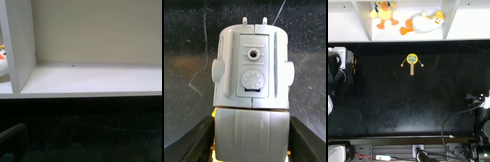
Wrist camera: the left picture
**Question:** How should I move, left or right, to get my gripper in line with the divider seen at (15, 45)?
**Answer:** That's left.

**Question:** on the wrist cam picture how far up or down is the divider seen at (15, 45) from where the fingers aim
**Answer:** Moving 0.5 cm up aligns it.

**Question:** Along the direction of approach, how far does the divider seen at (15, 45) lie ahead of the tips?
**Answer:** The divider seen at (15, 45): 19.7 cm.

